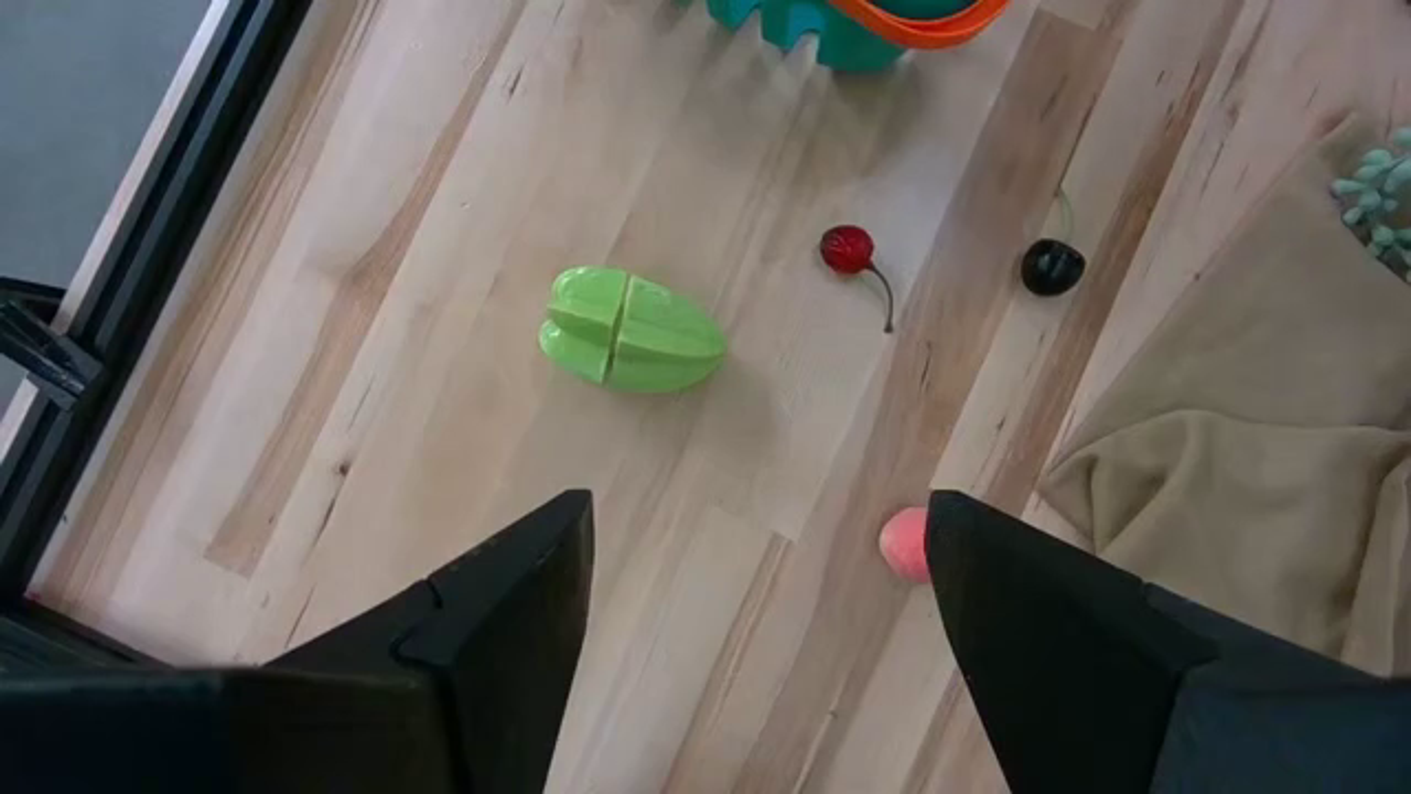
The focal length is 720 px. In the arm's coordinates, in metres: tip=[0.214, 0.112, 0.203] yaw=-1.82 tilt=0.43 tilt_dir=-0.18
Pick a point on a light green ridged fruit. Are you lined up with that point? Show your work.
Light green ridged fruit: pixel (633, 331)
Where the gripper would land: (749, 483)
Offset right in the image ~ -0.047 m
Offset up in the image ~ 0.063 m
Image right, in the arm's axes = (cos(yaw), sin(yaw)) = (cos(-1.82), sin(-1.82)) = (-0.247, -0.969)
Image up, in the arm's axes = (-sin(yaw), cos(yaw)) = (0.969, -0.247)
Move = offset right * image right + offset up * image up = -0.047 * (-0.247, -0.969) + 0.063 * (0.969, -0.247) = (0.073, 0.030) m
Target = tip + move = (0.214, 0.112) + (0.073, 0.030) = (0.287, 0.142) m
Distance to move = sqrt(0.073**2 + 0.030**2) = 0.079 m
Lined up (within 0.02 m)? 0.079 >= 0.02, so no
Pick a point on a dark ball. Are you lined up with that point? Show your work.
Dark ball: pixel (1052, 265)
Where the gripper would land: (749, 483)
Offset right in the image ~ 0.133 m
Offset up in the image ~ 0.095 m
Image right, in the arm's axes = (cos(yaw), sin(yaw)) = (cos(-1.82), sin(-1.82)) = (-0.247, -0.969)
Image up, in the arm's axes = (-sin(yaw), cos(yaw)) = (0.969, -0.247)
Move = offset right * image right + offset up * image up = 0.133 * (-0.247, -0.969) + 0.095 * (0.969, -0.247) = (0.059, -0.152) m
Target = tip + move = (0.214, 0.112) + (0.059, -0.152) = (0.273, -0.040) m
Distance to move = sqrt(0.059**2 + (-0.152)**2) = 0.163 m
Lined up (within 0.02 m)? 0.163 >= 0.02, so no
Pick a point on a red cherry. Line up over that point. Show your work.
Red cherry: pixel (849, 248)
Where the gripper would land: (749, 483)
Offset right in the image ~ 0.045 m
Offset up in the image ~ 0.104 m
Image right, in the arm's axes = (cos(yaw), sin(yaw)) = (cos(-1.82), sin(-1.82)) = (-0.247, -0.969)
Image up, in the arm's axes = (-sin(yaw), cos(yaw)) = (0.969, -0.247)
Move = offset right * image right + offset up * image up = 0.045 * (-0.247, -0.969) + 0.104 * (0.969, -0.247) = (0.090, -0.069) m
Target = tip + move = (0.214, 0.112) + (0.090, -0.069) = (0.304, 0.043) m
Distance to move = sqrt(0.090**2 + (-0.069)**2) = 0.113 m
Lined up to begin with (within 0.02 m)? 0.113 >= 0.02, so no
